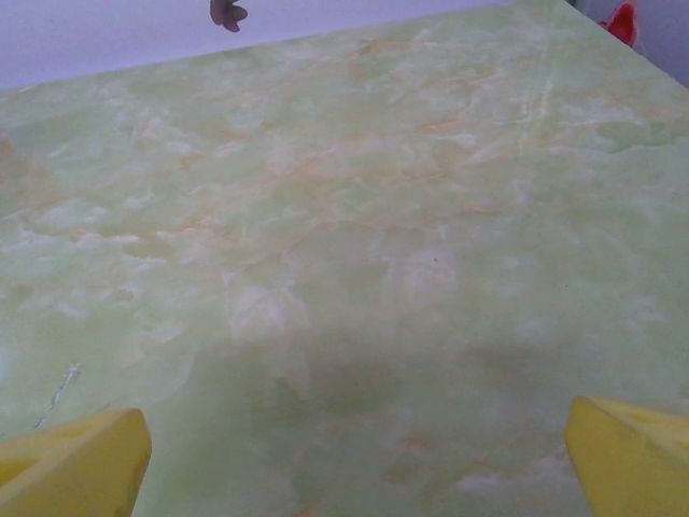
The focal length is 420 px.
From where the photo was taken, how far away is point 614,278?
0.589 ft

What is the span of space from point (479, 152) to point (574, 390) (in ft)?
0.467

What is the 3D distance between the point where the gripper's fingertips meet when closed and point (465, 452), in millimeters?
68

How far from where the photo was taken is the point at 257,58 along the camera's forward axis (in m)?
0.345

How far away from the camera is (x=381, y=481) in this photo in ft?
0.454

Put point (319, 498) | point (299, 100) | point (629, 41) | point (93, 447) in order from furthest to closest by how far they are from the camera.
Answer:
point (629, 41), point (299, 100), point (319, 498), point (93, 447)

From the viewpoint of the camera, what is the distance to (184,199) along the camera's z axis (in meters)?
0.240

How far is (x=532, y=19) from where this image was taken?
0.345 m

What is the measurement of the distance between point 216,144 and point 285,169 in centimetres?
5.8

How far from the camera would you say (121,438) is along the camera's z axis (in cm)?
8.4

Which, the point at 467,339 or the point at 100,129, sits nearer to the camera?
the point at 467,339

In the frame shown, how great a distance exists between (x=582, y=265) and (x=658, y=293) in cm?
3.0

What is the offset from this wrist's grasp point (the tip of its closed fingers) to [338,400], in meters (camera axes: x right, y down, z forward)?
(-0.005, 0.016, 0.064)

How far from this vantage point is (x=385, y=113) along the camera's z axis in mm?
276

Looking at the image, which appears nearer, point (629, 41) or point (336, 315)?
point (336, 315)

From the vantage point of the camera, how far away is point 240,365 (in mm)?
170

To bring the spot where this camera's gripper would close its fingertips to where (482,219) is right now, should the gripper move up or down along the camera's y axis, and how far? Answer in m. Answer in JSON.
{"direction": "up", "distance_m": 0.056}

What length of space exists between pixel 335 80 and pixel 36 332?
24.6 centimetres

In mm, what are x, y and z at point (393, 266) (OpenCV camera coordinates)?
(21, 3, 195)

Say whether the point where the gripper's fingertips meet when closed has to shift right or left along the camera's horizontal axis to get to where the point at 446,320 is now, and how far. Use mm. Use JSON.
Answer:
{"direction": "right", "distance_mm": 39}

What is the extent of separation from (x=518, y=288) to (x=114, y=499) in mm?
159

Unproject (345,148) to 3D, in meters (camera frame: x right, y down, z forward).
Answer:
(-0.002, -0.068, 0.256)

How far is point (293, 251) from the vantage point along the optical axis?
0.207 m

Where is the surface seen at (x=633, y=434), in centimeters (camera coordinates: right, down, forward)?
(5.0, 3.0, 7.2)

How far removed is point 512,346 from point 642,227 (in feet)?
0.309

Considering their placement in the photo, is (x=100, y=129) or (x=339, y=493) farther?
(x=100, y=129)

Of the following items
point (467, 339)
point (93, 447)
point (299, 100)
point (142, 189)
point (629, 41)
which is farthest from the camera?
point (629, 41)
